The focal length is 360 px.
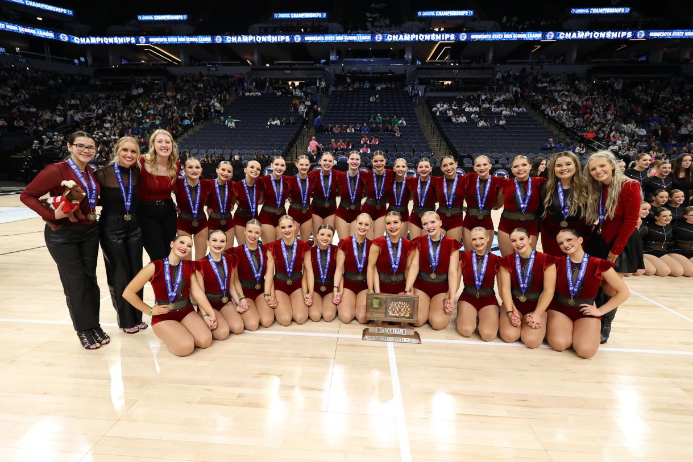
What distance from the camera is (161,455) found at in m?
1.97

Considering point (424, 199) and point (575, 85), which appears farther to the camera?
point (575, 85)

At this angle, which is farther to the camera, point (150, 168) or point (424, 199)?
point (424, 199)

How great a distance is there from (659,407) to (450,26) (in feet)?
101

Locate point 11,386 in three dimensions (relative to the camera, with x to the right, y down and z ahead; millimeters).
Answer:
(-2415, 1120, 2537)

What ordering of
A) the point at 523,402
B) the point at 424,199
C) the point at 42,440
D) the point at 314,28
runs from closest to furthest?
the point at 42,440 < the point at 523,402 < the point at 424,199 < the point at 314,28

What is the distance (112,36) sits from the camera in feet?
82.6

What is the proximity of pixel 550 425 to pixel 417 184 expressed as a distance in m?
2.71

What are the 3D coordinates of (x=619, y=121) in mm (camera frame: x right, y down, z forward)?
(12343, -4934, 16532)

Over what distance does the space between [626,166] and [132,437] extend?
14.7m

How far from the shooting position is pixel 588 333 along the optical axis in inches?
119

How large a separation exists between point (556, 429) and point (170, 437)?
233 centimetres

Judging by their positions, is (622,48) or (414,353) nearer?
(414,353)

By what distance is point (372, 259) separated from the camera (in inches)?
138

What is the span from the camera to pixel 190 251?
3.08m

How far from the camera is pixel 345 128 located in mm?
16173

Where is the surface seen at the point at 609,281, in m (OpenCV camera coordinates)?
(2.12, 0.41, 2.93)

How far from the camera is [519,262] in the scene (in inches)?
125

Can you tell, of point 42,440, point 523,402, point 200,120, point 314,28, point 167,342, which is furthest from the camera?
point 314,28

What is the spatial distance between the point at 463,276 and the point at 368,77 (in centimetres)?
2273

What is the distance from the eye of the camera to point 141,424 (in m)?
2.19

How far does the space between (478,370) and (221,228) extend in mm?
2935

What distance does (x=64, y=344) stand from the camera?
3131 millimetres
